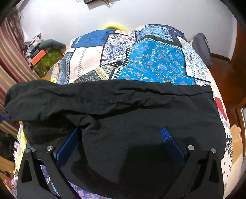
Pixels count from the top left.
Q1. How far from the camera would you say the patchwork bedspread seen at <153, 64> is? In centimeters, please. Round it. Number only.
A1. 29

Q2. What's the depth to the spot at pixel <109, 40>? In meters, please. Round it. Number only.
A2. 0.43

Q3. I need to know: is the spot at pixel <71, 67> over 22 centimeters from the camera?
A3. yes

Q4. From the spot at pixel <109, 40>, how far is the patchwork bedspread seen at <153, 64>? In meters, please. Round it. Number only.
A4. 0.31

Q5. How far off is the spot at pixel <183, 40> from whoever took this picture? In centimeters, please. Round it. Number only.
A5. 32

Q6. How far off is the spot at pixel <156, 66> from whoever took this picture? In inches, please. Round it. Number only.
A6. 11

